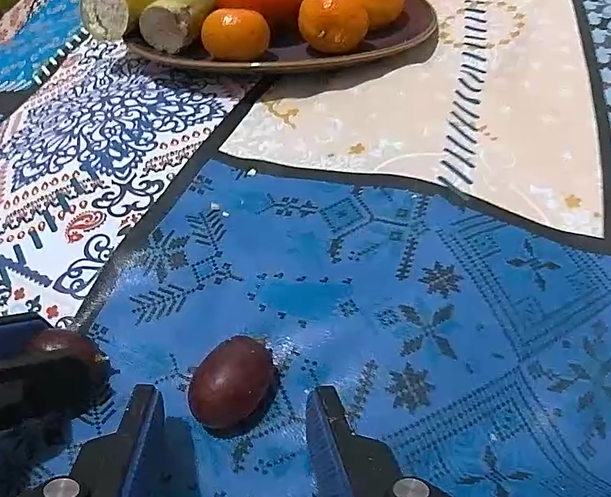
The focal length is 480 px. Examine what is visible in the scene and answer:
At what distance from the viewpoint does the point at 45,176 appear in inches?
7.66

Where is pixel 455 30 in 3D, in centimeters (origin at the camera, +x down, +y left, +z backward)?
(-12.9, -9.3, -25.3)

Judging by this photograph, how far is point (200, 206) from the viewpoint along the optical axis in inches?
7.14

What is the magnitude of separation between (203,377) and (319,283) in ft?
0.168

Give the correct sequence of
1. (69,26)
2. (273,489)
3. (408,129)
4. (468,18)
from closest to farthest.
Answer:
(273,489) → (408,129) → (468,18) → (69,26)

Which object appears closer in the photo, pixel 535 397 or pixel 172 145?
pixel 535 397

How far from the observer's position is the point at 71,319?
0.146m

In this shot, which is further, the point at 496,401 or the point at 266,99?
the point at 266,99

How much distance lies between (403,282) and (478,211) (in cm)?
4.4

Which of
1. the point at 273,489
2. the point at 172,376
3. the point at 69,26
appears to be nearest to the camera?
the point at 273,489

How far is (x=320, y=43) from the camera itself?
23.7 cm

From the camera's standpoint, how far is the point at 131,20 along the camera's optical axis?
0.759 ft

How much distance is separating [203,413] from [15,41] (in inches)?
16.82

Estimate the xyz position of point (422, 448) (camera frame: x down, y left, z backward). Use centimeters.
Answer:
(5.3, -3.3, -11.8)

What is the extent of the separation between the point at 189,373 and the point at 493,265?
0.343 feet

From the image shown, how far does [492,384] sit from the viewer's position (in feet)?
0.419

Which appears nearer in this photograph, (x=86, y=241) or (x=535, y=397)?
(x=535, y=397)

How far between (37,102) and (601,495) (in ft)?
1.147

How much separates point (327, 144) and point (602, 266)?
12.1 cm

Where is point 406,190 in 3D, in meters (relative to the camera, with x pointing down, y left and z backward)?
(-0.022, -0.038, -0.177)

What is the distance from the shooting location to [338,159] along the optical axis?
19.2 centimetres

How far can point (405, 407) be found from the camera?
0.411 ft

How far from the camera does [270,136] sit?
0.207 metres
